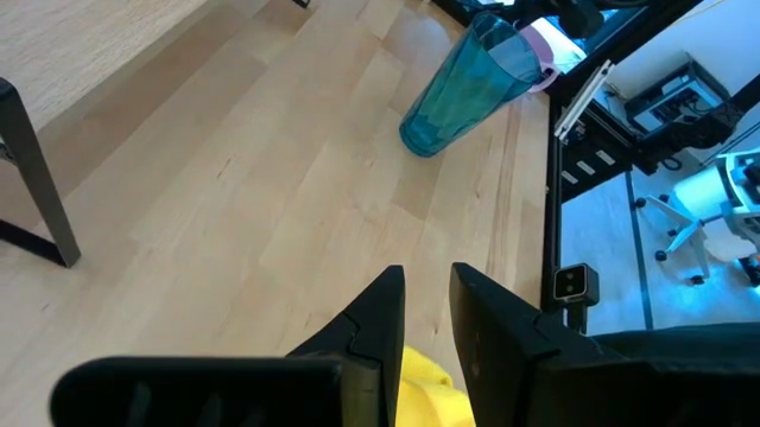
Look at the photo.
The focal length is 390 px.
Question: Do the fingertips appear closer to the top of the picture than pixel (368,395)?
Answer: Yes.

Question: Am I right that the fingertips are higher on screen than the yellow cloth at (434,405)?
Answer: Yes.

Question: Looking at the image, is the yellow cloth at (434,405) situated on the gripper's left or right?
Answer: Right, no doubt.

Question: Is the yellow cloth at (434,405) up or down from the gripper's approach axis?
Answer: Move the gripper down.

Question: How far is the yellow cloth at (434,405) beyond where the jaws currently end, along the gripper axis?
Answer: The yellow cloth at (434,405) is 146 millimetres ahead.

